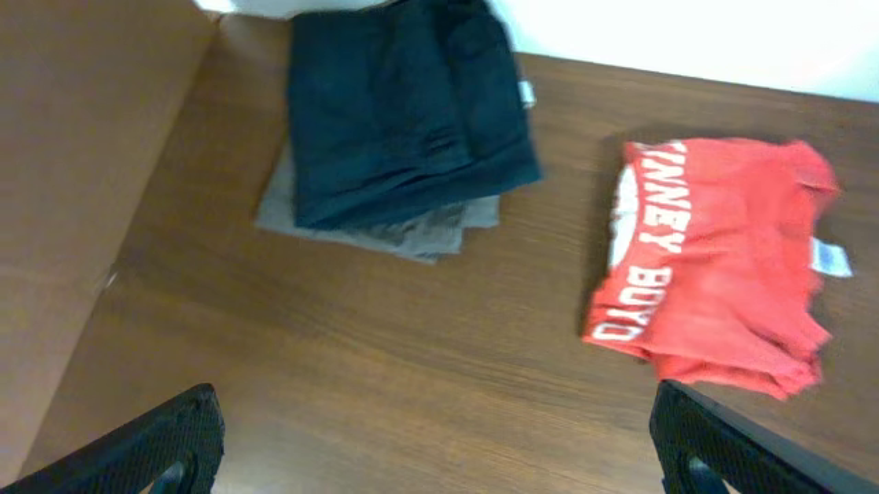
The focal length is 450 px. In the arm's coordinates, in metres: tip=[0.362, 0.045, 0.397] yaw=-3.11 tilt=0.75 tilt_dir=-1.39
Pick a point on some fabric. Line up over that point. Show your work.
Fabric: pixel (703, 295)
Going straight down, the gripper lands at: (487, 382)
Gap right in the image ≈ 0.213 m
Gap up in the image ≈ 0.084 m
Image right, in the arm's axes = (cos(yaw), sin(yaw)) = (cos(-3.11), sin(-3.11)) = (-1.000, -0.032)
Image up, in the arm's axes = (-sin(yaw), cos(yaw)) = (0.032, -1.000)
Move = gap right × image right + gap up × image up = 0.213 × (-1.000, -0.032) + 0.084 × (0.032, -1.000) = (-0.210, -0.091) m
Goal = tip + move = (0.362, 0.045) + (-0.210, -0.091) = (0.152, -0.046) m
Distance to move = √((-0.210)² + (-0.091)²) = 0.229 m
Already lined up (within 0.02 m)? 0.229 ≥ 0.02, so no
